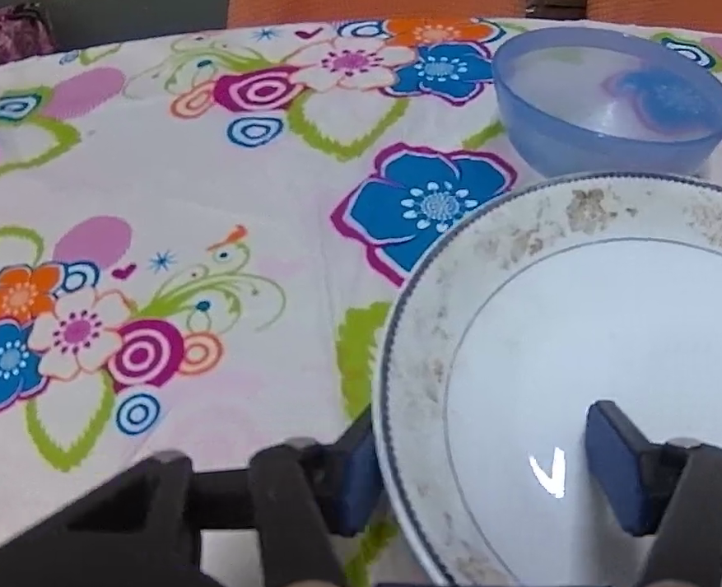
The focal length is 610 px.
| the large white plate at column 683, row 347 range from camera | 17.0 cm. |
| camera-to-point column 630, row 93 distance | 24.8 cm. |
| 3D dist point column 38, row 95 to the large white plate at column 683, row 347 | 37.0 cm. |
